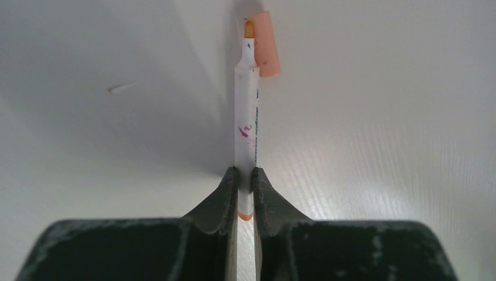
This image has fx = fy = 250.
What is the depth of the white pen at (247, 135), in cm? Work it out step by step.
Actual span ~ 11.2 cm
Endpoints: (247, 21), (247, 220)
Span in the image = 220 - 21 = 199 px
Distance from the camera = focal length * actual span / span in the image = 250 * 11.2 / 199 = 14.1 cm
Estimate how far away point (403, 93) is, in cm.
17.0
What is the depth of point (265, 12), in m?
0.116
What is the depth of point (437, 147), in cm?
20.6
